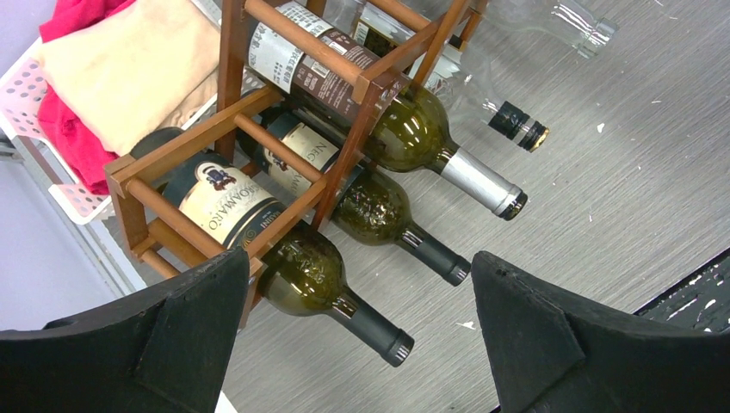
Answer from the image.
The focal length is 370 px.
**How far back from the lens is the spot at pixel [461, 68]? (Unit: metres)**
~0.366 metres.

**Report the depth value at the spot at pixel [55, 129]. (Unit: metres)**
~0.455 metres.

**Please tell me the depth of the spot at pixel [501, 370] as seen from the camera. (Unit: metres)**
~0.115 metres.

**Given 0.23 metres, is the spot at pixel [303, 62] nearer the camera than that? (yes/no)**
No.

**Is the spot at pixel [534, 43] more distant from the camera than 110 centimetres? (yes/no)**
No.

